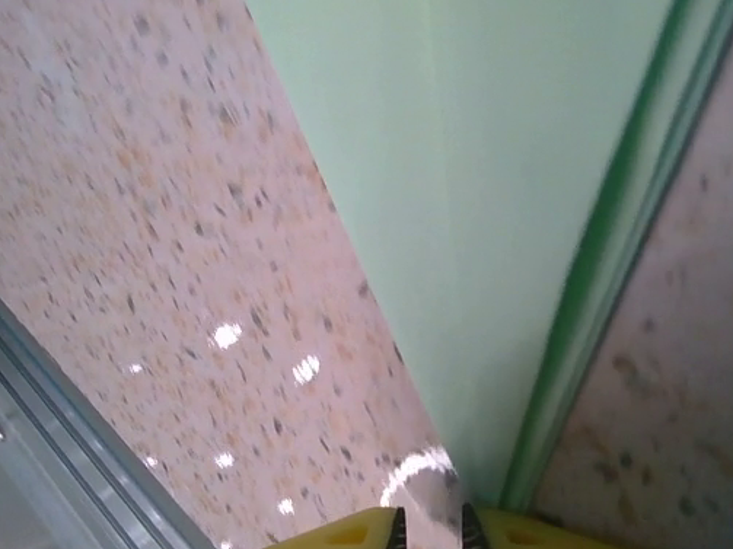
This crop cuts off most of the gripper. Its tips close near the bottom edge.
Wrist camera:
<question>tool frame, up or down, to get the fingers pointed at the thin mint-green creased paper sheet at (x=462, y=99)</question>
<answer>up</answer>
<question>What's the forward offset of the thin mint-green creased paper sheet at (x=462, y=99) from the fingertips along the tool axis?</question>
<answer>approx. 0.3 in</answer>
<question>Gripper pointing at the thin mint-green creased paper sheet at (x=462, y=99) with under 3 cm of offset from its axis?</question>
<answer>no</answer>
